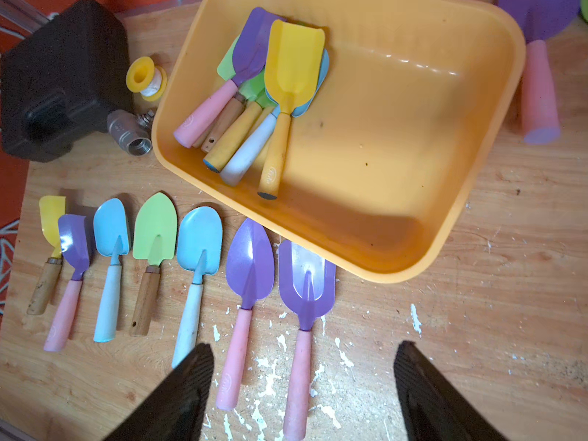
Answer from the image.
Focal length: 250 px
The purple shovel at pixel [308, 274] vs. the pink handle at pixel [203, 117] — which is nearer the gripper? Answer in a sentence. The fingertips lie closer to one of the purple shovel at pixel [308, 274] and the pink handle at pixel [203, 117]: the purple shovel.
Looking at the image, is the yellow shovel at pixel [296, 43] situated on the gripper's left or right? Answer in a sentence. Measured against the claw, the yellow shovel at pixel [296, 43] lies left.
how much further does the gripper need to advance to be level with the yellow shovel at pixel [296, 43]
Measure in m. Answer in a sentence. For the fingertips to be even with the yellow shovel at pixel [296, 43], the arm must advance 0.299 m.
Is moving up or moving down in the wrist cam view what aims the gripper at the yellow shovel at pixel [296, 43]? Answer in a sentence. In this camera frame, the fingers aim at the yellow shovel at pixel [296, 43] once they move up.
